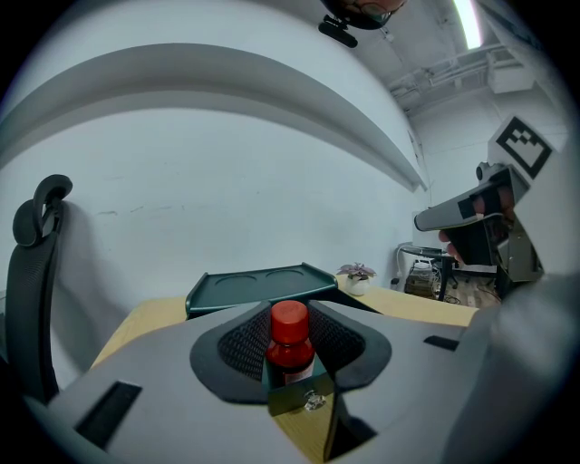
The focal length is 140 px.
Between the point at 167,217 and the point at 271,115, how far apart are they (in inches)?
20.26

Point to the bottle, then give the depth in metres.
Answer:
[291,352], 0.090 metres

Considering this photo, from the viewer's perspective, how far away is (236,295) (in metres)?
0.204

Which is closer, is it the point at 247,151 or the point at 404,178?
the point at 247,151

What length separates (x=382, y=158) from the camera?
3.123ft

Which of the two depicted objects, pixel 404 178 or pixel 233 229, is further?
pixel 404 178

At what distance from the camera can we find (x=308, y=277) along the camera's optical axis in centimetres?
27.7

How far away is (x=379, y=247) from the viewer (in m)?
0.839

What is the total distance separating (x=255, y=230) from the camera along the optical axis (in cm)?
41.5

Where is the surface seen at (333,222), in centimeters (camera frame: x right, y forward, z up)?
(18.8, 59.2, 4.7)

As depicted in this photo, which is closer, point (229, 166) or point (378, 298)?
point (378, 298)

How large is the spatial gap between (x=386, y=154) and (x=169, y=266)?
4.821ft

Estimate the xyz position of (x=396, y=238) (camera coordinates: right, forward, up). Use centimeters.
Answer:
(93.1, 103.4, -5.1)

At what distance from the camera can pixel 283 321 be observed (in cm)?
9.4

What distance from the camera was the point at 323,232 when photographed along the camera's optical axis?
22.04 inches

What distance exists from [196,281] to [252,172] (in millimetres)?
367

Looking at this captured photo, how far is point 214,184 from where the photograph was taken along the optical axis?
1.159 ft

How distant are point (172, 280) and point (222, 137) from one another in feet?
1.477
